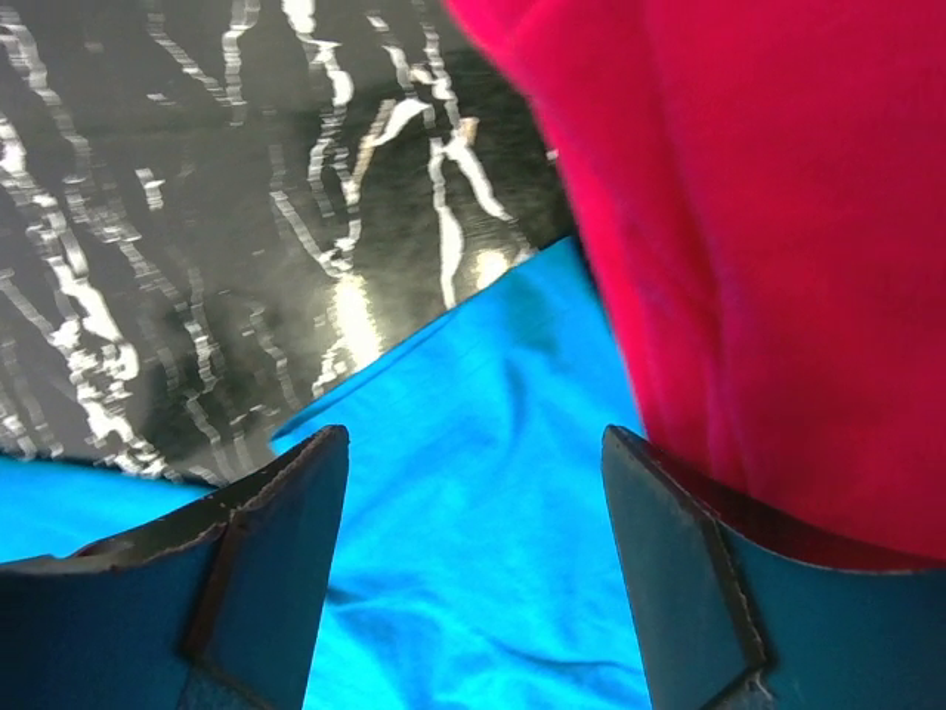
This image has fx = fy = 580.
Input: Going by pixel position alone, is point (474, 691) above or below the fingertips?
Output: Below
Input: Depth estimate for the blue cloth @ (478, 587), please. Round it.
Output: Approximately 24 centimeters
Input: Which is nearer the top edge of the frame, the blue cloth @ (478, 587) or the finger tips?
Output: The finger tips
